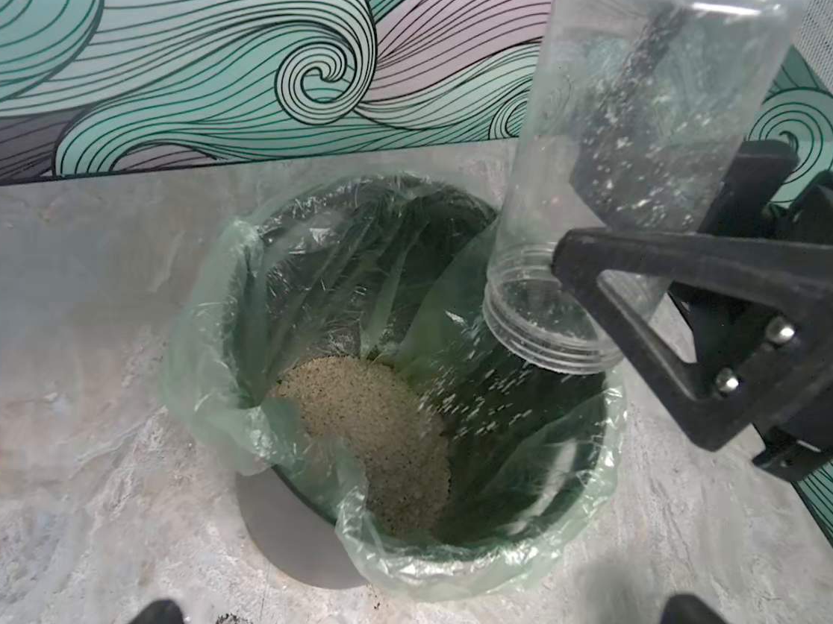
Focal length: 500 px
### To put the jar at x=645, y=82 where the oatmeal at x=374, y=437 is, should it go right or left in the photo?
Left

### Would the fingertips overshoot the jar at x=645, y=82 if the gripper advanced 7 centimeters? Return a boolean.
False

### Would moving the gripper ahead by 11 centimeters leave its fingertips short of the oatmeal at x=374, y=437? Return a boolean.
True

